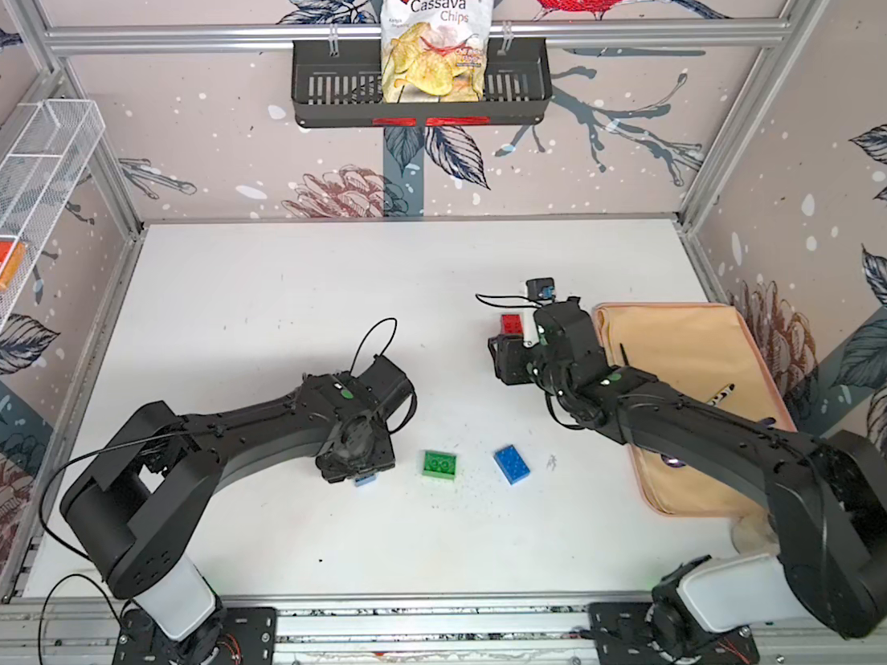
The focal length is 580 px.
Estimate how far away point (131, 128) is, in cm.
111.3
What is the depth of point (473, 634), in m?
0.763
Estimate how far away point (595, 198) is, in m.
1.253
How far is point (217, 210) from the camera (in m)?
1.255
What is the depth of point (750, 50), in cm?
101.9
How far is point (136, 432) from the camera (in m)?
0.478
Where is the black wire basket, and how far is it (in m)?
(336, 83), 0.963 m
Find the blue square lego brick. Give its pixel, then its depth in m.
(512, 465), 0.877 m
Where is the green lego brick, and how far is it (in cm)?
(439, 465), 89.4 cm
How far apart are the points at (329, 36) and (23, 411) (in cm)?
75.8
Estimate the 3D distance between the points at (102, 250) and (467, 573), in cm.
90.4
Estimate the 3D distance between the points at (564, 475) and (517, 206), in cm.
58.0
